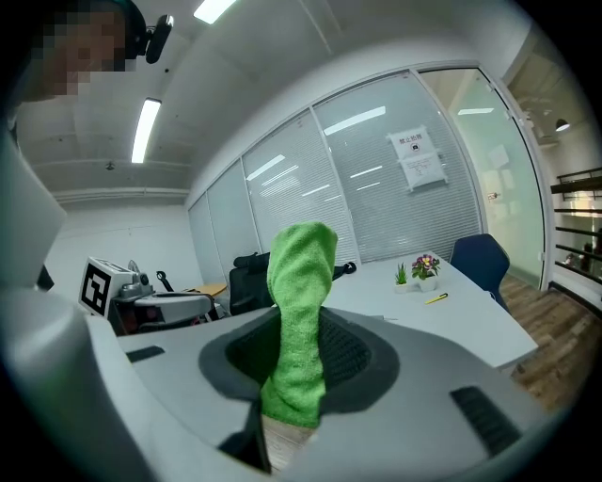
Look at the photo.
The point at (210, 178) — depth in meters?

2.122m, roughly.

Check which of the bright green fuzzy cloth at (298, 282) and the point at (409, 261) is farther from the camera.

My answer is the point at (409, 261).

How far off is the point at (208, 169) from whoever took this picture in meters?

2.143m from the camera.

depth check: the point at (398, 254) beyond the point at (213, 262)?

no

